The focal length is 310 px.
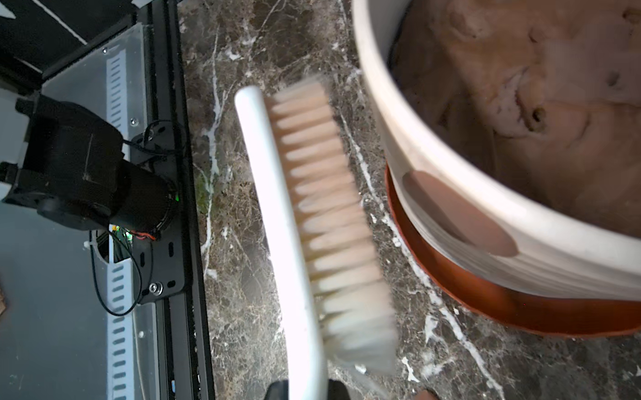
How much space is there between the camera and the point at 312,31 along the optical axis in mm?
354

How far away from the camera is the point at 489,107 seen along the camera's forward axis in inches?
6.17

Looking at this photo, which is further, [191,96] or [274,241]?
[191,96]

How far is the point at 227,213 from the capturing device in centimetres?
32.5

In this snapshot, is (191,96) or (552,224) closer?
(552,224)

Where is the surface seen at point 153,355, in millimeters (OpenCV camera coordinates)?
(-174, 151, 301)

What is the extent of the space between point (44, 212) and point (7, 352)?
0.978ft

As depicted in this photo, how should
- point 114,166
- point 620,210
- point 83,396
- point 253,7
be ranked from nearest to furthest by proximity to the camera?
point 620,210 < point 114,166 < point 83,396 < point 253,7

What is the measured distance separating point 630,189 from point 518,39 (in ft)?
0.263

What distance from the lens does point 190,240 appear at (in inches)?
12.97

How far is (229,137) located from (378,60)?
0.887 feet

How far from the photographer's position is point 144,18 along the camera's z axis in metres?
0.461

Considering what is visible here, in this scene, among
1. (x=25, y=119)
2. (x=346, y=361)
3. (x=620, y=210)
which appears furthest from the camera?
(x=25, y=119)

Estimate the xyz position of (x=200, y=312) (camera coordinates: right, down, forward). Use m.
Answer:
(-0.124, 0.109, 0.303)

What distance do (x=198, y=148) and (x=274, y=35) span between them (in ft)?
0.501

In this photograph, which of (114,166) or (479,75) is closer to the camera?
(479,75)

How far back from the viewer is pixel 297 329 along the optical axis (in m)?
0.076

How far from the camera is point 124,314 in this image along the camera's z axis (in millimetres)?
314

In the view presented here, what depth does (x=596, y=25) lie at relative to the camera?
154 mm

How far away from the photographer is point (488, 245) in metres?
0.113

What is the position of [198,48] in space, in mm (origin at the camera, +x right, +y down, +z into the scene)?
(-163, -186, 407)

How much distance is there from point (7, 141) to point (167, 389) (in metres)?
0.243

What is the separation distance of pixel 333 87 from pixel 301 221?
10.33 inches
